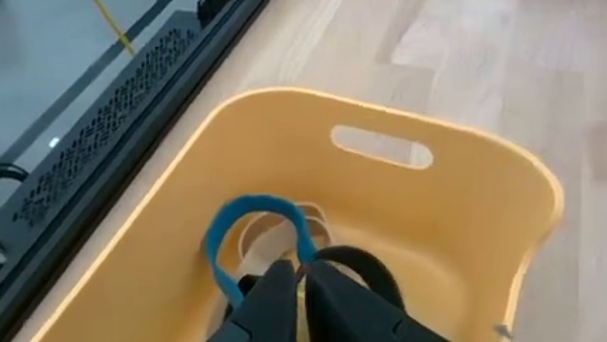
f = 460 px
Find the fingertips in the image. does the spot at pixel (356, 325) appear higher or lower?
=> lower
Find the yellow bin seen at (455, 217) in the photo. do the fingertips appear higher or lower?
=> lower
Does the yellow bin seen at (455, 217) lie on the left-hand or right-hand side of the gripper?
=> right
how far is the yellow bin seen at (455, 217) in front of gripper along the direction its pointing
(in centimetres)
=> around 10 centimetres
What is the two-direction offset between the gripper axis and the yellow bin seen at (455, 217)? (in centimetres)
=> right by 8 centimetres and down by 3 centimetres
